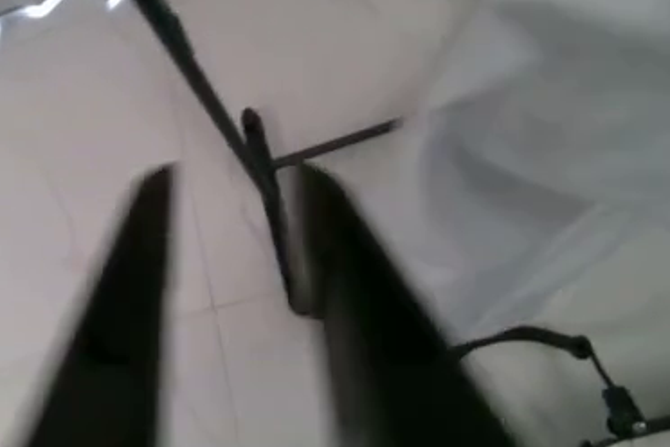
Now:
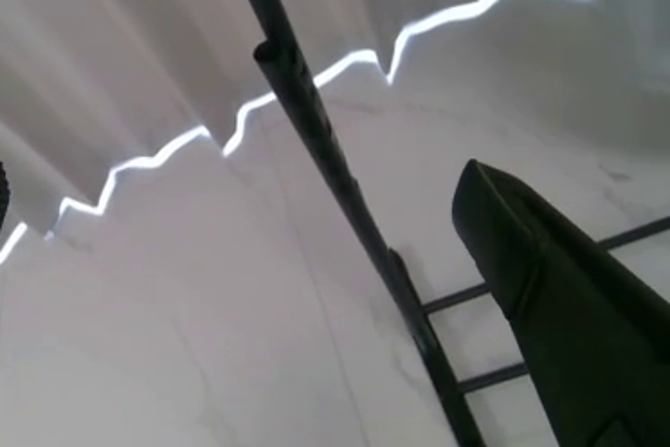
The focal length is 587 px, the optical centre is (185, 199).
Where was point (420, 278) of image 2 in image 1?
[274, 134]
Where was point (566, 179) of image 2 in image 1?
[415, 49]
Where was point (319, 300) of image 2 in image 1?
[183, 153]
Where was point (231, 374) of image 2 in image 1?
[96, 219]
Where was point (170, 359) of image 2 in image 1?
[41, 205]
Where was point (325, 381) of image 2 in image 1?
[178, 226]
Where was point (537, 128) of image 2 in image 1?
[400, 0]
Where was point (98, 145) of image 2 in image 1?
out of view
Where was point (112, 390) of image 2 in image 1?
out of view
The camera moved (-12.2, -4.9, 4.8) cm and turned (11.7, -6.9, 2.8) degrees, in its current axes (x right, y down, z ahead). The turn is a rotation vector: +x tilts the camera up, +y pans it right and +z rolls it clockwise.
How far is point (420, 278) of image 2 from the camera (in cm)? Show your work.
Match in image 1: (274, 134)
Lens distortion: small
Without the rotation = (274, 134) rotated by (-11.7, 6.9, -2.8) degrees = (347, 248)
Parallax in x = 347 - 420 = -73 px
Pixels from centre = 347 - 185 = 162 px
Depth = (focal length * move right - pixels from centre * move ahead) / parallax = (587 * (-12.2) - 162 * 4.8) / (-73) = (-7161.4 - 777.6) / (-73) = -7939 / (-73) = 108.8 cm
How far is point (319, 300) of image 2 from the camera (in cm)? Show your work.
Match in image 1: (183, 153)
Lens distortion: small
Without the rotation = (183, 153) rotated by (-11.7, 6.9, -2.8) degrees = (255, 272)
Parallax in x = 255 - 319 = -64 px
Pixels from centre = 255 - 185 = 70 px
Depth = (focal length * move right - pixels from centre * move ahead) / parallax = (587 * (-12.2) - 70 * 4.8) / (-64) = (-7161.4 - 336) / (-64) = -7497.4 / (-64) = 117.1 cm
